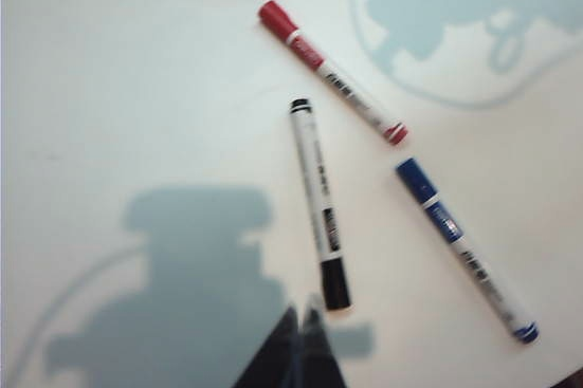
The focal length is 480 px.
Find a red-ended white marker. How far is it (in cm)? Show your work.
Pixel: (271, 13)
Opposite edges: (262, 6), (402, 138)
Span in the image = sqrt((402 - 262)^2 + (138 - 6)^2) = 192 px
Physical span: about 14.3 cm
Distance = focal length * physical span / span in the image = 480 * 14.3 / 192 = 35.8 cm
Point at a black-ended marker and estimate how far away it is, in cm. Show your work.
Pixel: (334, 288)
Opposite edges: (300, 98), (338, 307)
Span in the image = sqrt((338 - 300)^2 + (307 - 98)^2) = 212 px
Physical span: about 14.4 cm
Distance = focal length * physical span / span in the image = 480 * 14.4 / 212 = 32.6 cm
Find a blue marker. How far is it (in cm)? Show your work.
Pixel: (521, 325)
Opposite edges: (401, 163), (533, 340)
Span in the image = sqrt((533 - 401)^2 + (340 - 163)^2) = 221 px
Physical span: about 14.5 cm
Distance = focal length * physical span / span in the image = 480 * 14.5 / 221 = 31.5 cm
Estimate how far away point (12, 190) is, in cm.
31.2
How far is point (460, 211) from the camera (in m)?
0.347
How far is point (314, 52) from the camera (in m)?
0.354
